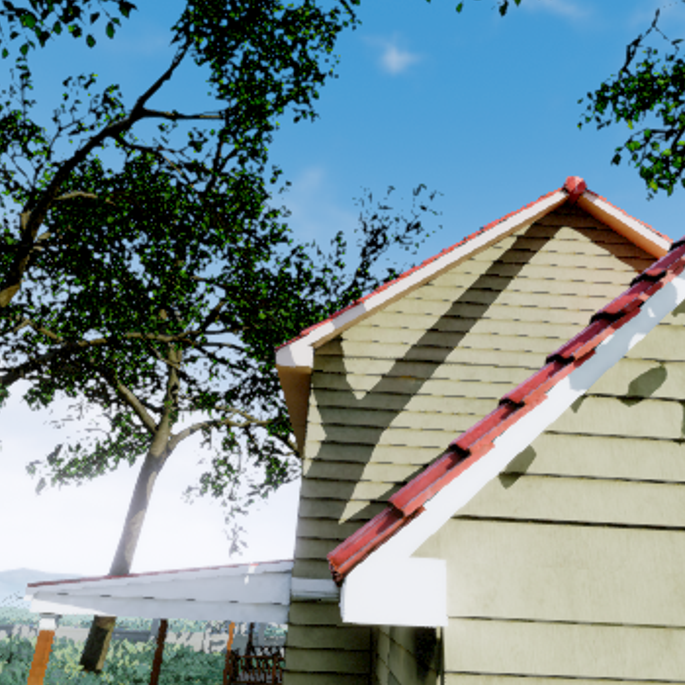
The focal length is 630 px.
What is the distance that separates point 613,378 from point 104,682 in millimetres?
23392

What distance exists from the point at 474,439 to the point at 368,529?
2.44 feet

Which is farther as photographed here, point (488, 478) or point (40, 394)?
point (40, 394)

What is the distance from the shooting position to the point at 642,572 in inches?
132

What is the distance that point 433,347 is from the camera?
9.18 metres

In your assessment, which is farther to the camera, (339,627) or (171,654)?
(171,654)

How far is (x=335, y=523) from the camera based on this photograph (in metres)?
8.28

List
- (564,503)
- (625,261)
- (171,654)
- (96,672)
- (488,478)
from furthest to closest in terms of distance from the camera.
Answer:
(171,654), (96,672), (625,261), (564,503), (488,478)

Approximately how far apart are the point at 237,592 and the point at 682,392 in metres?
6.12

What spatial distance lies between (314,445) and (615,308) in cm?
556

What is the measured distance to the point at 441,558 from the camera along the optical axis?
339cm

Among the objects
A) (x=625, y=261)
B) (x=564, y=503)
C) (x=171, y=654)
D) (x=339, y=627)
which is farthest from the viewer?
(x=171, y=654)

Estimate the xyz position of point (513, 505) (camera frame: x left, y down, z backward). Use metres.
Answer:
(-0.97, 0.91, -3.49)

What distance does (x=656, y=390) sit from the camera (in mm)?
3735

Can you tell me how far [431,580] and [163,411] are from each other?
27.9 m

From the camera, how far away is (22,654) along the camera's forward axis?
27.2 meters

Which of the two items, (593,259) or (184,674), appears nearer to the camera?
(593,259)

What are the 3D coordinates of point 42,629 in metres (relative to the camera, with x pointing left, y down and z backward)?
(3.57, 3.42, -7.95)

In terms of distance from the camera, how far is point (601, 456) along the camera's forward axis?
3.59m

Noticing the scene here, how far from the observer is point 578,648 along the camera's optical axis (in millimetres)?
3213

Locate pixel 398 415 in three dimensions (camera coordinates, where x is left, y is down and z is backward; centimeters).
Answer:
(-81, 101, -880)

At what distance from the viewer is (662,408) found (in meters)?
3.70

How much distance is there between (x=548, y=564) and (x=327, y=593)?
5085mm
